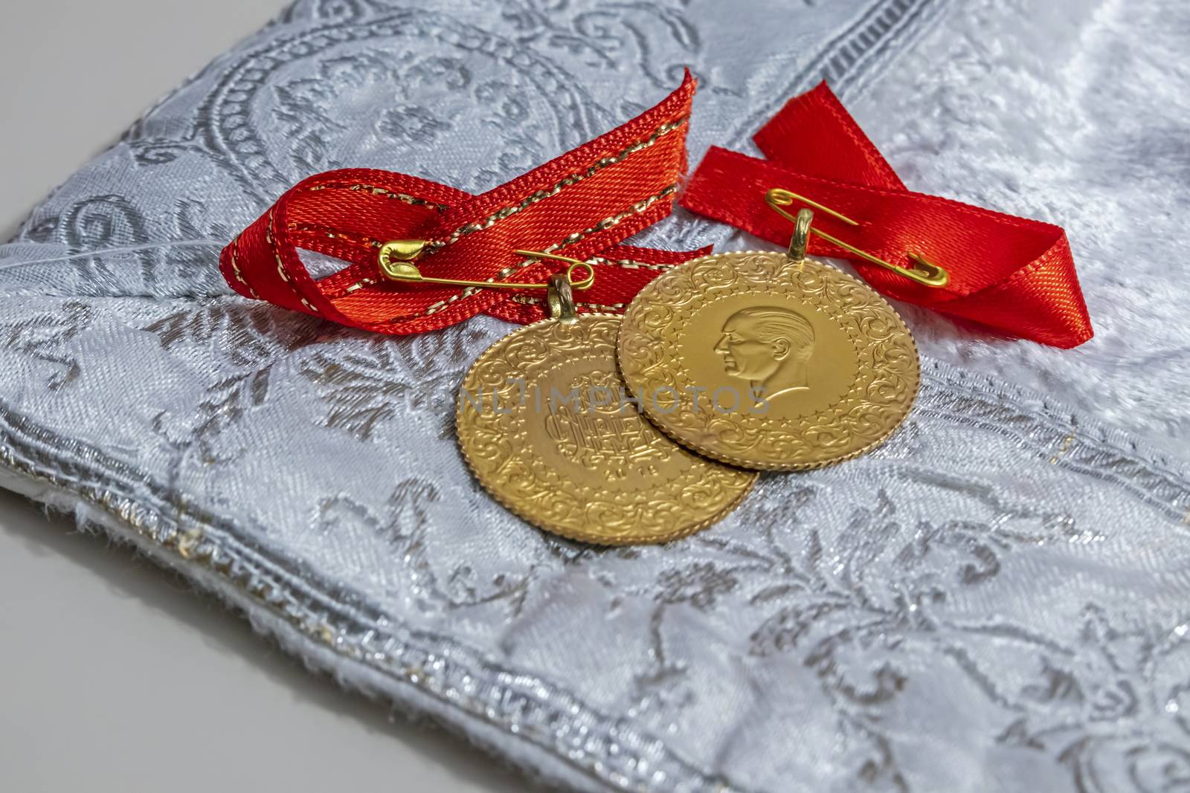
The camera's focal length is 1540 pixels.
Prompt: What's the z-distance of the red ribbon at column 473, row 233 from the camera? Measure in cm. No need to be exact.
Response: 12

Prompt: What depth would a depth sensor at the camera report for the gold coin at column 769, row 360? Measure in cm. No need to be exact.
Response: 11

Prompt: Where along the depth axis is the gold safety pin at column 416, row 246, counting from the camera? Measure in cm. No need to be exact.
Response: 12

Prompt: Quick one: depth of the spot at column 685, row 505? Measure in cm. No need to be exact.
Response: 11

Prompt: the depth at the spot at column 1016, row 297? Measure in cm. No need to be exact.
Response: 12

